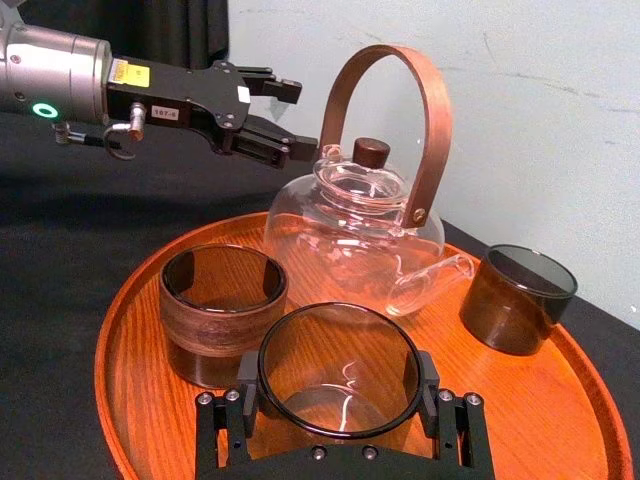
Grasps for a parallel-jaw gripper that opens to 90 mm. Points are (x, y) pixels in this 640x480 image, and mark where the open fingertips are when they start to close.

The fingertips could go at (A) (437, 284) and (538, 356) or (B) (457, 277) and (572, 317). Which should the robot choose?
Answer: B

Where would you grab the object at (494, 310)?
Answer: [[460, 274], [574, 326]]

